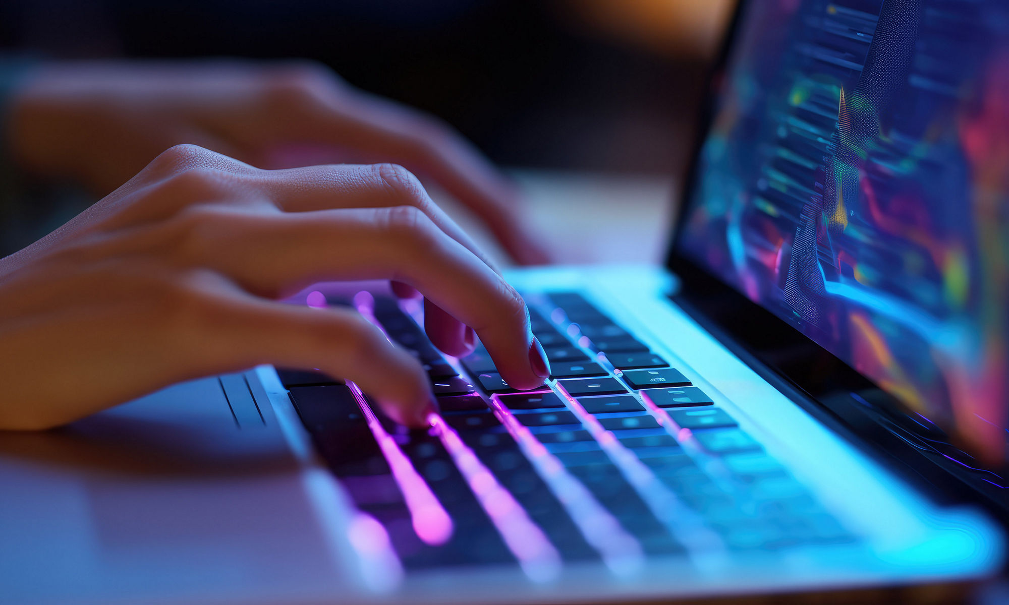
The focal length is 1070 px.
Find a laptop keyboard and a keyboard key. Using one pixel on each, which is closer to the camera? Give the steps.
Laptop keyboard: at (557, 458), depth ≈ 20.5 cm
Keyboard key: at (327, 405), depth ≈ 22.7 cm
Compare the depths: 20.5 < 22.7
Closer: laptop keyboard
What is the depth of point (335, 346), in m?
0.204
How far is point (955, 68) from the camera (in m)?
0.213
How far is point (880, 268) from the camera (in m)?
0.224
